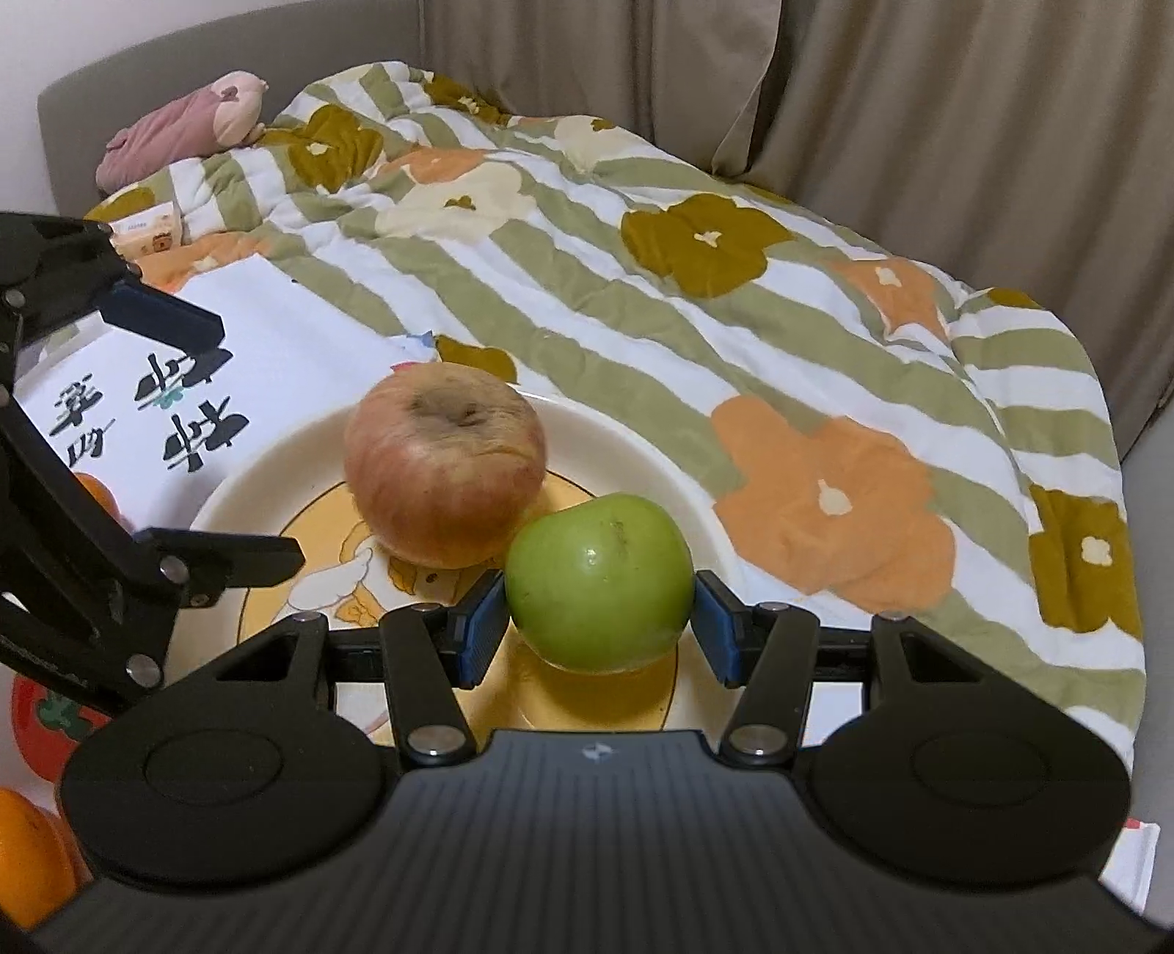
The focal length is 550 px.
(1) Tell me the distance from the viewpoint to the reddish apple at (446, 464).
Solution: 6.1 inches
(2) Please work out how wide the green apple at (600, 582) is.
Solution: 1.8 inches
(3) Tell me the distance from the camera to the striped floral quilt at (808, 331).
Solution: 23.8 inches
(4) In this image, is the reddish apple at (446, 464) narrower than 1 inch?
Solution: no
(5) Need to know the nearer one: the green apple at (600, 582) or the cream plate.
Solution: the green apple
